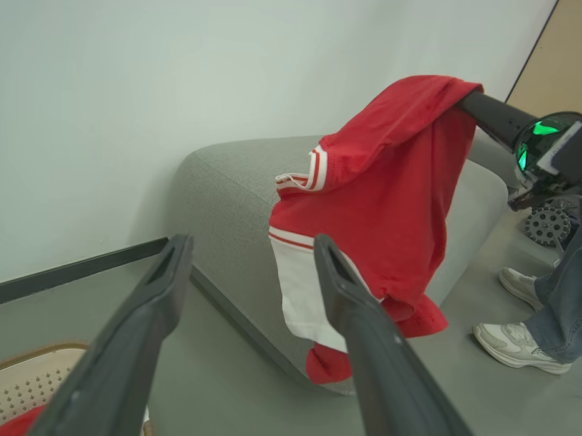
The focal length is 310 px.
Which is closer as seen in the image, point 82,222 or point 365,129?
point 365,129

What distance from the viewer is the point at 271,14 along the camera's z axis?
0.679m

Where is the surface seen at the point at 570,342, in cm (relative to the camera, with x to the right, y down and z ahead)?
(62.4, 27.9, 71.0)

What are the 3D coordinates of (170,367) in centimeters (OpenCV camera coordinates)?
(-22.2, 28.0, 52.1)

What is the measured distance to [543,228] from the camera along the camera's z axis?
5.455ft

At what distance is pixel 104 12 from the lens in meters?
0.442

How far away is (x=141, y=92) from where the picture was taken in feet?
1.784

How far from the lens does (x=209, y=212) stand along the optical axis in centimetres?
55.1

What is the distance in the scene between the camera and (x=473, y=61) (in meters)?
1.723

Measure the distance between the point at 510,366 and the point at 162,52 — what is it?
1071 mm

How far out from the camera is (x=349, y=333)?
86mm

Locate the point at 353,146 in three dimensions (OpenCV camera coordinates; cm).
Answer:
(5.8, -6.7, 29.8)

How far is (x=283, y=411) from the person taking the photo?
1.734 ft

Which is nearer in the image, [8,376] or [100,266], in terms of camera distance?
[8,376]

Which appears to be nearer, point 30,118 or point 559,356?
point 30,118

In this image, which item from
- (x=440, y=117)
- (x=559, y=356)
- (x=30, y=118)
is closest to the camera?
(x=440, y=117)

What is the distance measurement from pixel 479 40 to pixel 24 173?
207.6 centimetres

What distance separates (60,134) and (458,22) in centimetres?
163.1

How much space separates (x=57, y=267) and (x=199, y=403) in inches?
16.13

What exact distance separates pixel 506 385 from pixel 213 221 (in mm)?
778

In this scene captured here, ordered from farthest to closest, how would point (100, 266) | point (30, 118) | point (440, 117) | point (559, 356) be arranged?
point (559, 356) → point (100, 266) → point (30, 118) → point (440, 117)

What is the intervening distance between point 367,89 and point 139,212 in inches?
35.61

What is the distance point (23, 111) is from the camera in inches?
16.32
